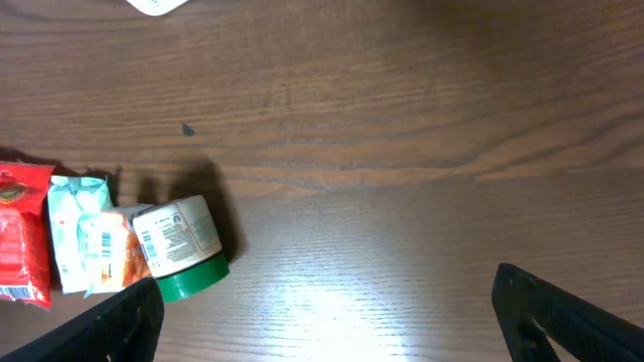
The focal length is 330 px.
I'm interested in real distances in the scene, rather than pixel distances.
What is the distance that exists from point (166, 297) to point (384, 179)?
0.732ft

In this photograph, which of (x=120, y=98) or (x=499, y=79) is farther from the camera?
(x=120, y=98)

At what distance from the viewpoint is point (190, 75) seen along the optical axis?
0.34 m

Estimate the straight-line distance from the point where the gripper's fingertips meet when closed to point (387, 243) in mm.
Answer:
232

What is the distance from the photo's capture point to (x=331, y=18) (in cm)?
31.2

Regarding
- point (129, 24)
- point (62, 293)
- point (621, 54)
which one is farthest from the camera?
point (62, 293)

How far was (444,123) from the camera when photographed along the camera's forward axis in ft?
0.99

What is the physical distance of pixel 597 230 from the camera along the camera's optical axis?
0.28 m

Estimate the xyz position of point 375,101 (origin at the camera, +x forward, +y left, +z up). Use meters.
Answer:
(0.309, -0.054, 0.074)

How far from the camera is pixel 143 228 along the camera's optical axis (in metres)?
0.28

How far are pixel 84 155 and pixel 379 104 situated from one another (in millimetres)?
329

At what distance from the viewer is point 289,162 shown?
1.070ft

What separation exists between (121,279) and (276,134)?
0.661 feet

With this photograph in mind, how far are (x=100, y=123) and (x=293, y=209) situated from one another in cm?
23.7

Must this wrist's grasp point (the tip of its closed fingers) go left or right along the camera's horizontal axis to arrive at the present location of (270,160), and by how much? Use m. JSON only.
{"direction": "left", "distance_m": 0.049}

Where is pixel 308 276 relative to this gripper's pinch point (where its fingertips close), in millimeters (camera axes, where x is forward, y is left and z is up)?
(235, 10, -63)

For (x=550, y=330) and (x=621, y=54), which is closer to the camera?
(x=550, y=330)

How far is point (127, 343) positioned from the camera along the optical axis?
0.271ft

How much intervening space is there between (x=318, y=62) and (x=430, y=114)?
0.383 ft

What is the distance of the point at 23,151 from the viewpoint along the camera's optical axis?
1.235 ft

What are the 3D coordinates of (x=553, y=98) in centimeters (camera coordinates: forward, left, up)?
(28.5, -20.7, 7.2)

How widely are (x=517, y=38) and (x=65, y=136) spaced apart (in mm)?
476

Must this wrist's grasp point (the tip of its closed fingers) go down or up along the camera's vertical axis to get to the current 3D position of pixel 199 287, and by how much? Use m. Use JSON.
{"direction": "down", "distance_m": 0.060}

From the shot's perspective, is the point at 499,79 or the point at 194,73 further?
the point at 194,73

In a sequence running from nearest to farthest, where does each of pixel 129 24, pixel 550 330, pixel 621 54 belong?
pixel 550 330 → pixel 621 54 → pixel 129 24

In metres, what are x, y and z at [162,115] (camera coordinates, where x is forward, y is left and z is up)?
(0.346, 0.166, 0.068)

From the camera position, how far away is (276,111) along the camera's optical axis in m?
0.33
